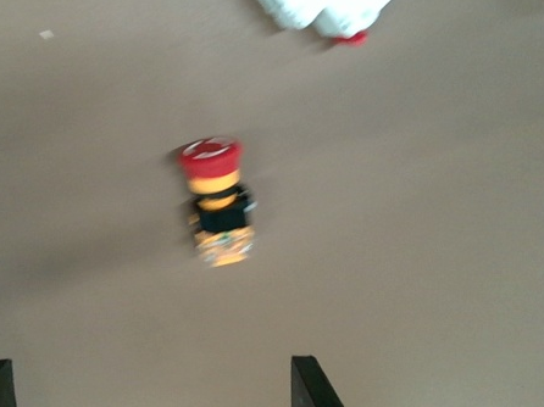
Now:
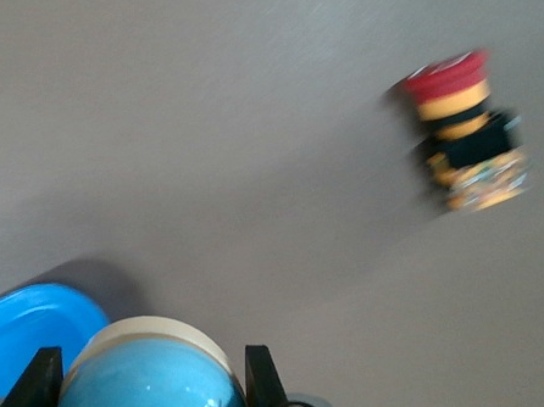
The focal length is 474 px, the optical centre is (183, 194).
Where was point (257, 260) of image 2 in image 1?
[40, 269]
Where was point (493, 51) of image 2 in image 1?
[261, 137]
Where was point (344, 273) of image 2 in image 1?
[112, 289]
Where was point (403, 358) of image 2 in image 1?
[149, 355]
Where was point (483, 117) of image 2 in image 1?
[232, 197]
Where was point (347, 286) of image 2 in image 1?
[113, 299]
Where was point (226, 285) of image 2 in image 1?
[10, 286]
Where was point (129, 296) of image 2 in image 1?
out of view
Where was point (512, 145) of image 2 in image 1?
[247, 223]
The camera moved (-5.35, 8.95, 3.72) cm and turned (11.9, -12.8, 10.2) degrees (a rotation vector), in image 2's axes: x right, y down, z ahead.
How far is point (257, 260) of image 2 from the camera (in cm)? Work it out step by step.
Match in image 1: (40, 269)
Lens distortion: small
Corrected for the turn = (40, 269) rotated by (-11.9, 12.8, -10.2) degrees = (169, 386)
Parallax in y = 386 - 260 = 126 px
Pixels from centre = 386 - 194 = 192 px
Depth = (focal length * move down - pixels from centre * move ahead) / parallax = (474 * 8.95 - 192 * 3.72) / 126 = (4242.3 - 714.24) / 126 = 3528.06 / 126 = 28.0 cm
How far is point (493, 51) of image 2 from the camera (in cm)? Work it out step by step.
Match in image 1: (261, 137)
Lens distortion: small
Corrected for the turn = (261, 137) rotated by (-11.9, 12.8, -10.2) degrees = (371, 212)
Parallax in y = 212 - 51 = 161 px
Pixels from centre = 212 - 194 = 18 px
Depth = (focal length * move down - pixels from centre * move ahead) / parallax = (474 * 8.95 - 18 * 3.72) / 161 = (4242.3 - 66.96) / 161 = 4175.34 / 161 = 25.9 cm
